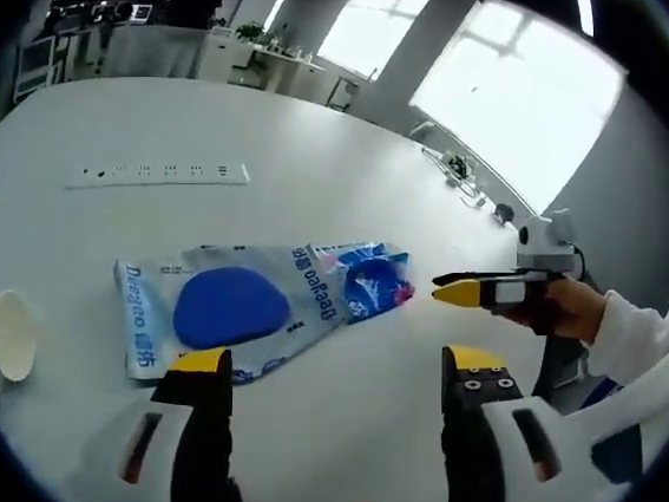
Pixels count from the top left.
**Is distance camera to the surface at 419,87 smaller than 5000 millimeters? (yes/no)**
yes

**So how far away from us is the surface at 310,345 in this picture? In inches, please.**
9.1 inches

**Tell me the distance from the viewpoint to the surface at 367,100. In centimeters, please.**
260.4 centimeters

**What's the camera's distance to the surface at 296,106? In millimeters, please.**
756 millimeters

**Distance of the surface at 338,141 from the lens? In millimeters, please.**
671 millimeters

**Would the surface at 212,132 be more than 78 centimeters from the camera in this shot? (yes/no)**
no

